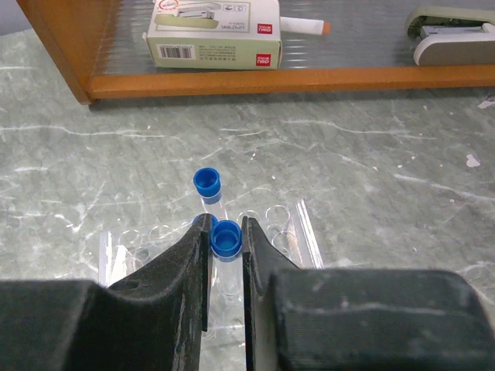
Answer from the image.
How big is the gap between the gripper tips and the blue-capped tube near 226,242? Approx. 1.3 centimeters.
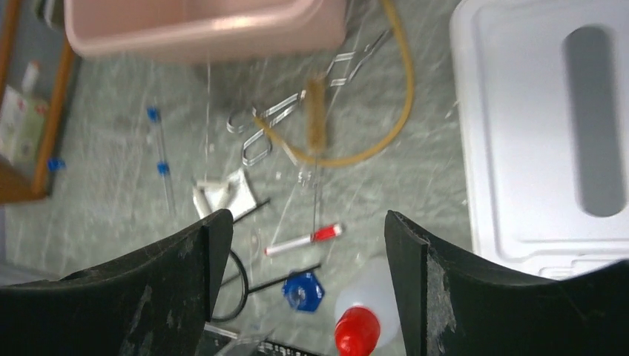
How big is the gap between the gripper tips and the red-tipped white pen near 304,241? Approx. 26.1 centimeters.
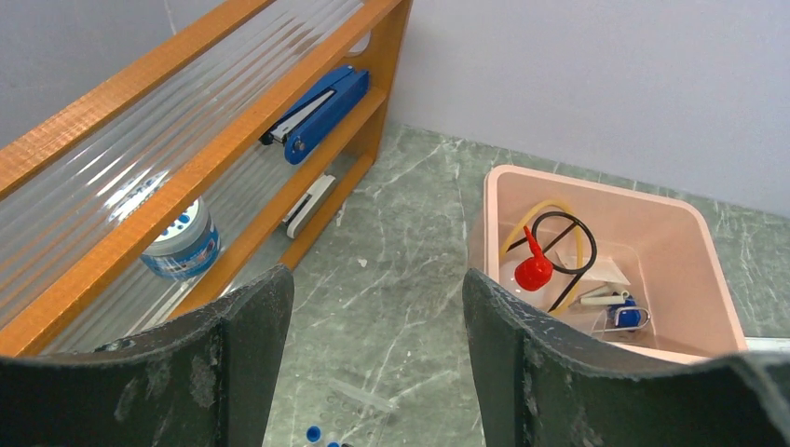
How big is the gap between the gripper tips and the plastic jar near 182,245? Approx. 22.1 centimeters.
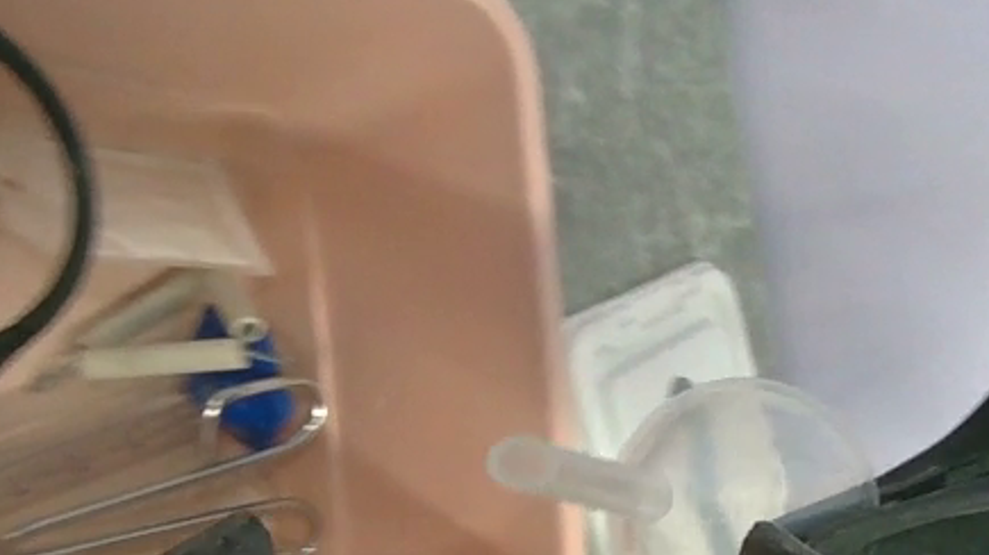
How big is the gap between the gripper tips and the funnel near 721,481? Approx. 7.9 centimeters.
